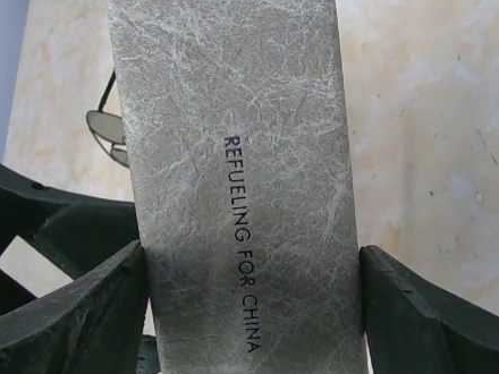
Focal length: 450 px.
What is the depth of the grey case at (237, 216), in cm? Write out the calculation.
True size ≈ 6.2 cm
Edges: (139, 227), (352, 205)
Size in the image = √((352 − 139)² + (227 − 205)²) = 214 px
Distance = focal length × true size ÷ size in the image = 450 × 6.2 ÷ 214 = 13.0 cm
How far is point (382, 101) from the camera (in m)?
0.290
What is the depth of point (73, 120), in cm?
57.3
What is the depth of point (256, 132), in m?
0.125
